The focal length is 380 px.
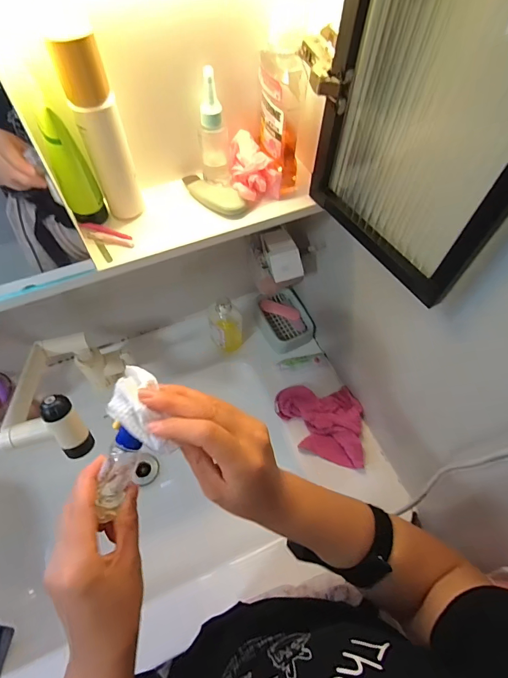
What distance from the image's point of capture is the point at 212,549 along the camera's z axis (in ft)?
1.807

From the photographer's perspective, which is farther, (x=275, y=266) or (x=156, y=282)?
(x=156, y=282)

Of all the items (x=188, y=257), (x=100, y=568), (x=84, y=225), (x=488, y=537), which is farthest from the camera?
(x=188, y=257)

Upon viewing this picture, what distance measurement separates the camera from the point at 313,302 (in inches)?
28.95

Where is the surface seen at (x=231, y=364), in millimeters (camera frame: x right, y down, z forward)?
(-44, 49, 743)

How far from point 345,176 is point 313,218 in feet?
0.465

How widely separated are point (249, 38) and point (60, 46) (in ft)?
0.683

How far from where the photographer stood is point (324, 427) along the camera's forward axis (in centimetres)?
64.6

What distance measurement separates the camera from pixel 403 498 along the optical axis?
62.3cm

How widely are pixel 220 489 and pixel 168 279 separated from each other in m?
0.645

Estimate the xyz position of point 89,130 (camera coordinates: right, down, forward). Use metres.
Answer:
(-0.152, -0.193, 0.348)

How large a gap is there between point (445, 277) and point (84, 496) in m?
0.354

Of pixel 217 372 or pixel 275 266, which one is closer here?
pixel 275 266

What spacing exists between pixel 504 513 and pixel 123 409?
18.71 inches

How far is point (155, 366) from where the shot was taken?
0.719 metres

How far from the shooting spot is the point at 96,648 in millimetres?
257

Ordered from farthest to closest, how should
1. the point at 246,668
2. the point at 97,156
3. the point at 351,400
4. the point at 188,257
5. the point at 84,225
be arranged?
the point at 188,257 > the point at 351,400 > the point at 84,225 > the point at 97,156 > the point at 246,668

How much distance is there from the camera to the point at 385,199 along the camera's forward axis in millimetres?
482

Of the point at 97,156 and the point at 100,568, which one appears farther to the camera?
the point at 97,156

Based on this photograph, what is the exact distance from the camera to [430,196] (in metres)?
0.437

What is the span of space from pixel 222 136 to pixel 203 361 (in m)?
0.419

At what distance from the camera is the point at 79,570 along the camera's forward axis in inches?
9.98

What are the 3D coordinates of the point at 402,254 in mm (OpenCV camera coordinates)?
(157, -89, 399)
